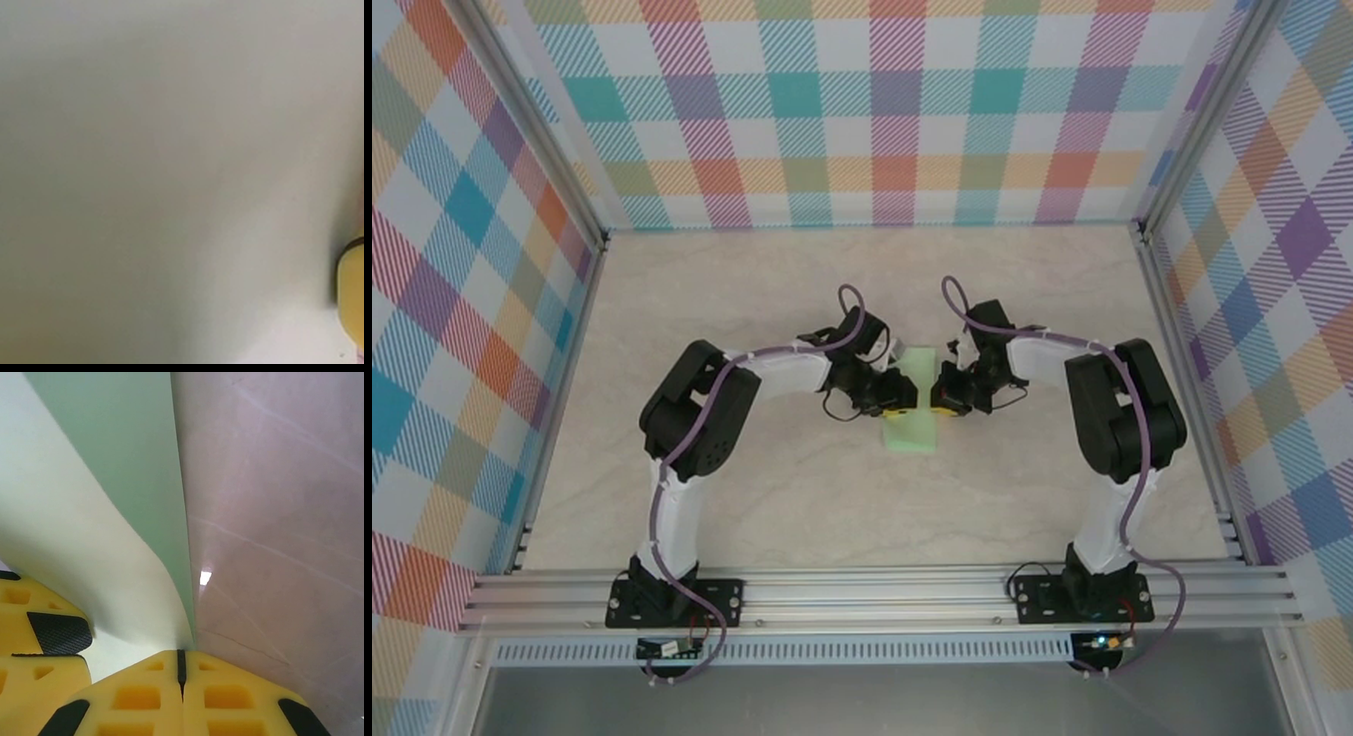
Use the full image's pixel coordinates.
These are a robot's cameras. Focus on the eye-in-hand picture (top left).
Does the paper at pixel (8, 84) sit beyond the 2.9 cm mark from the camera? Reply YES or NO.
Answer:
YES
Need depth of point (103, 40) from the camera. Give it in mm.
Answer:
75 mm
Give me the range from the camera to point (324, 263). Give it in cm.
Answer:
11.3 cm
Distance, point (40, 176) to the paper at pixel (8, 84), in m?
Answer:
0.011 m
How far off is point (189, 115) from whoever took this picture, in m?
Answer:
0.086 m
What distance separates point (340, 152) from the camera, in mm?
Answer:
108 mm
